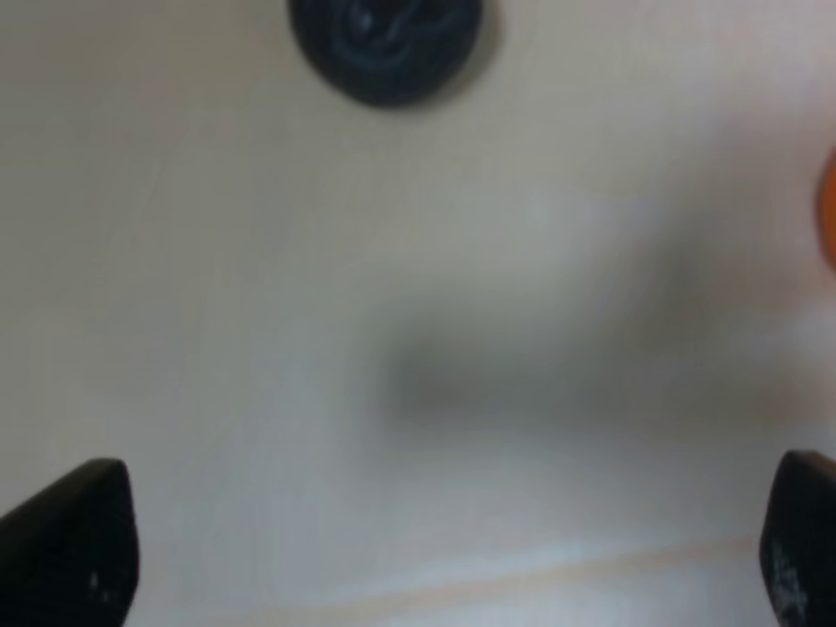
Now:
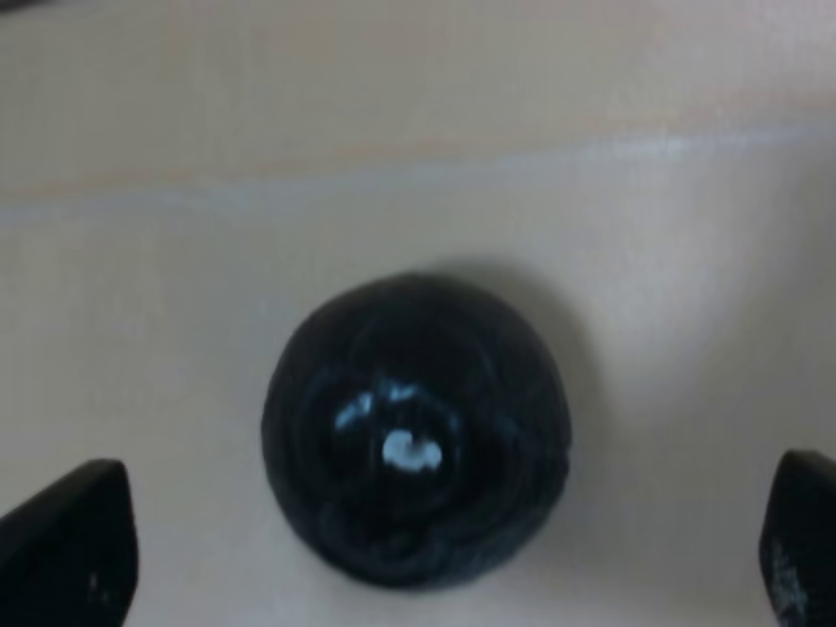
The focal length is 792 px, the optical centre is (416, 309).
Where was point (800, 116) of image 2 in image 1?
out of view
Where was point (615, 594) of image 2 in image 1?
[498, 190]
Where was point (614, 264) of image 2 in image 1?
out of view
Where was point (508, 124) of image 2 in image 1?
out of view
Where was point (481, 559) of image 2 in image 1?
[430, 71]
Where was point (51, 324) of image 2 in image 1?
out of view
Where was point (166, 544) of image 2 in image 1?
[180, 139]
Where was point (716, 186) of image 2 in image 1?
out of view
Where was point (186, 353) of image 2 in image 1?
out of view
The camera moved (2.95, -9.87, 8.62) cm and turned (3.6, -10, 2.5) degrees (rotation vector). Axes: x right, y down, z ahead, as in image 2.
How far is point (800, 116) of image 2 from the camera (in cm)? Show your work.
Same point in image 1: out of view, so can't triangulate
Depth by eye ≈ 18.5 cm
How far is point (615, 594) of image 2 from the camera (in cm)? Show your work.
Same point in image 1: (498, 190)
Lens distortion: small
Without the rotation = (498, 190) rotated by (-3.6, 10, -2.5) degrees = (636, 231)
Disparity in y = 231 - 594 = -363 px
Pixels from centre = 231 - 309 = -78 px
Depth = (focal length * move down - pixels from centre * move ahead) / disparity = (792 * (-9.87) - (-78) * 8.62) / (-363) = (-7817.04 - (-672.36)) / (-363) = -7144.68 / (-363) = 19.7 cm
